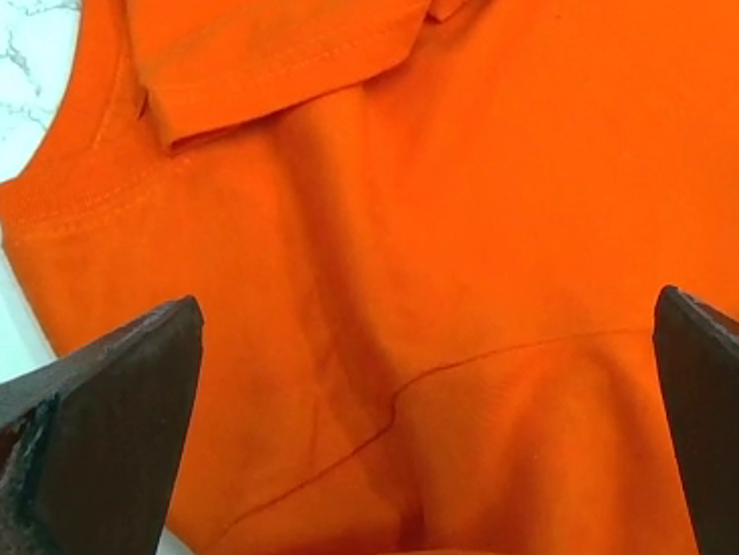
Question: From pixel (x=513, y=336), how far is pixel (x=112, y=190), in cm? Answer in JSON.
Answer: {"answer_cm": 13.1}

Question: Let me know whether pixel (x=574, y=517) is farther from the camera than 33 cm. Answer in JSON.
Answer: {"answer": false}

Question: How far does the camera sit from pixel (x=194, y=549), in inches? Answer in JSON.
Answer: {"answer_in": 7.6}

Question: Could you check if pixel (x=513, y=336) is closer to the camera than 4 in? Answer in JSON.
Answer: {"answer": false}

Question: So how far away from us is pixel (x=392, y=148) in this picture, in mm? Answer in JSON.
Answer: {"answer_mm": 258}

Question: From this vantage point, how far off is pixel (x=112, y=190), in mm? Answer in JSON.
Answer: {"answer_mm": 251}

